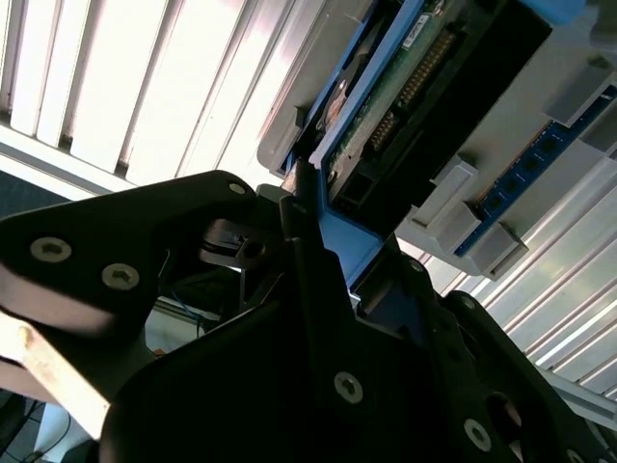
How far is the spot at pixel (503,285) from me, looking through this camera? No need to be exact. Write numbers in words.
thirty-two centimetres

What is the depth value of the spot at pixel (534,172)? No need to be exact. Write numbers in words.
twenty-four centimetres

Camera-to-spot at pixel (385,267) range? No need to be exact. Write numbers in words.
twelve centimetres

